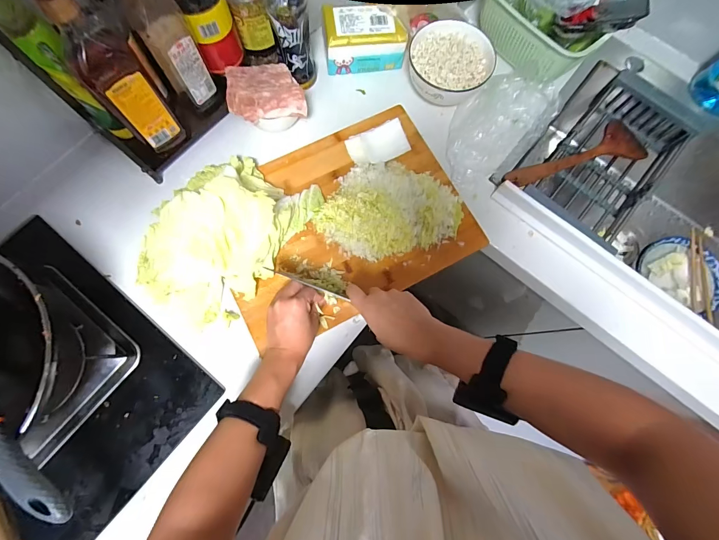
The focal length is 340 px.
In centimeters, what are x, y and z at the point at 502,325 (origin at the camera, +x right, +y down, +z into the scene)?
(54.6, 21.0, 131.2)

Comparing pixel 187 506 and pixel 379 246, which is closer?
pixel 187 506

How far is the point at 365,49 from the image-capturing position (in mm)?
615

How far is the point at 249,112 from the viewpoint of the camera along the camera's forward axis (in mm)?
558

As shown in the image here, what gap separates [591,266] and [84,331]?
0.839 metres

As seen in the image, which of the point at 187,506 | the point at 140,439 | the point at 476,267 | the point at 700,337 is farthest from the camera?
the point at 476,267

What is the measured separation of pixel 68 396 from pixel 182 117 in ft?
1.576

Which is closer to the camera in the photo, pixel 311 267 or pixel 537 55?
pixel 311 267

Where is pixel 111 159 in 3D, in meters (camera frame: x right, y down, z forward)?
(-0.422, -0.188, 0.573)

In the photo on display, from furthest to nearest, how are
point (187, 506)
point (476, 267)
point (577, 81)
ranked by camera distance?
point (476, 267) > point (577, 81) > point (187, 506)

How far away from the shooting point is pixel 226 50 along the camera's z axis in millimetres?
562

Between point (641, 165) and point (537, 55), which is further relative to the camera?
point (641, 165)

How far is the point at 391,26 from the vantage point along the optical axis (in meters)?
0.597

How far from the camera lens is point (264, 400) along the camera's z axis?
0.393 meters

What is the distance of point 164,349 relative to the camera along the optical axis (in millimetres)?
526

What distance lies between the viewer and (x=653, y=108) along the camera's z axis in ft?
2.300

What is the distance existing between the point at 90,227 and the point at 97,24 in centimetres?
30.4

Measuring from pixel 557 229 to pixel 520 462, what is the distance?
0.449 metres

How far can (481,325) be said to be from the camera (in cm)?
132.9

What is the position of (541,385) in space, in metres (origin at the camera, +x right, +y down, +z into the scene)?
(0.165, 0.104, 0.311)

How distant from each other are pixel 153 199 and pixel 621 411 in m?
0.692

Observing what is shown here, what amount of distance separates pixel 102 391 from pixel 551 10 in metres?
0.936

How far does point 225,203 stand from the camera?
52.6cm
